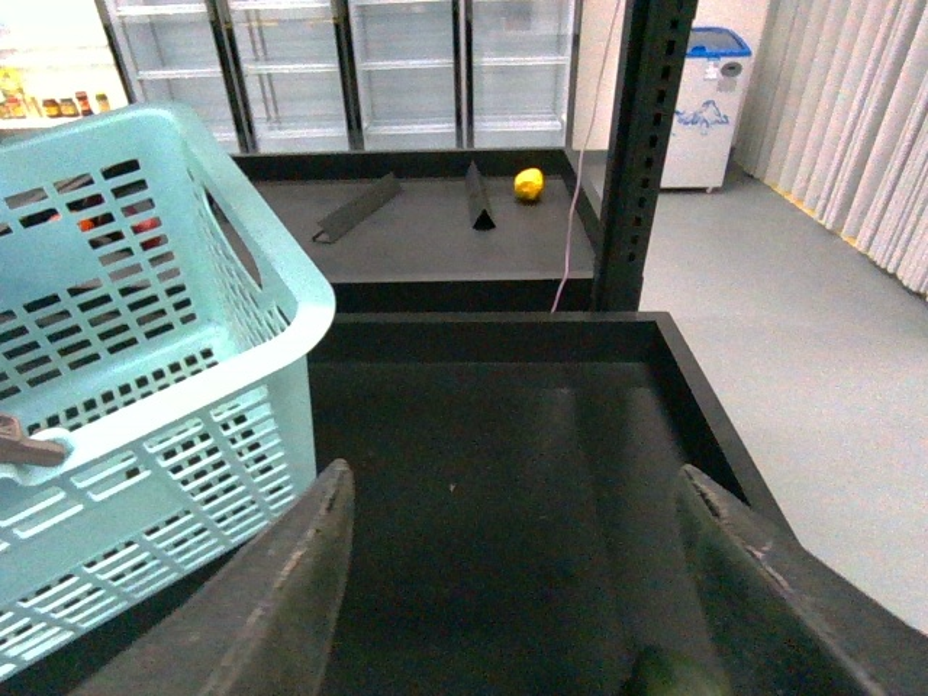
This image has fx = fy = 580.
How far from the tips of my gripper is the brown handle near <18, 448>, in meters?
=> 0.189 meters
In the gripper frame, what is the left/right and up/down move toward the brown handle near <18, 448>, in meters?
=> left: 0.162 meters / down: 0.057 meters
